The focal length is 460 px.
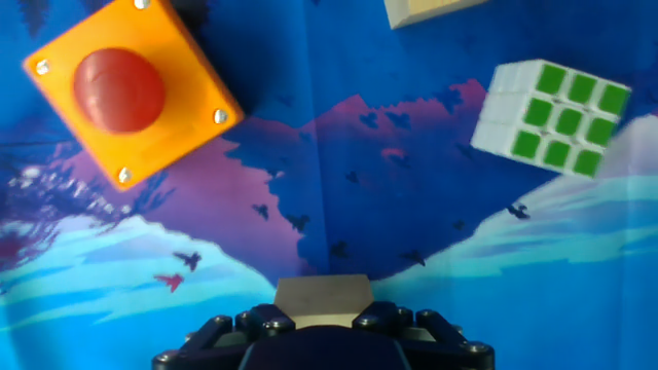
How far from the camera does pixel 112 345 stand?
32.3cm

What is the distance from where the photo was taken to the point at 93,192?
30.3 cm

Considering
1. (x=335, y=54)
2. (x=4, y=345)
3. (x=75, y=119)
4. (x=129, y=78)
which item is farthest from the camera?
(x=4, y=345)

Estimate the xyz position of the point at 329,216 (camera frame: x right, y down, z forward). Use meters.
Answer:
(-0.002, 0.024, 0.315)

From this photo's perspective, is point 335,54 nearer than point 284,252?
Yes

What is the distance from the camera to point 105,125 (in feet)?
0.701

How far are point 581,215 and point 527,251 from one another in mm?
44

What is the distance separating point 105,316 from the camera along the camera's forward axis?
318 mm

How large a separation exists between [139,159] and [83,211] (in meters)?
0.095

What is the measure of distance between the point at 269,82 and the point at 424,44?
0.333 ft

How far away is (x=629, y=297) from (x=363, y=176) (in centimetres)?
21.5

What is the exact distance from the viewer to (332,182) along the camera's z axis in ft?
1.020

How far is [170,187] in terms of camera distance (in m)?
0.305

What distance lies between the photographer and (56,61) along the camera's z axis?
0.750ft

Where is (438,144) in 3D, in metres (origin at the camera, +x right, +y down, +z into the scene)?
(0.071, -0.024, 0.310)

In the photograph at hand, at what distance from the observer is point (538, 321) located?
338mm

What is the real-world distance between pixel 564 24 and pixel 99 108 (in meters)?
0.278

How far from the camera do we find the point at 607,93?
0.254 m

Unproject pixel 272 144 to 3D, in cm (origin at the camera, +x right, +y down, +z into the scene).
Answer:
(-3.9, -2.4, 30.4)

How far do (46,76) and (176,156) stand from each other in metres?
0.072

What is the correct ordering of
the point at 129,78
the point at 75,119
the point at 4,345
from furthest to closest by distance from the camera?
the point at 4,345, the point at 75,119, the point at 129,78

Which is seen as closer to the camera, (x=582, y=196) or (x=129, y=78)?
(x=129, y=78)
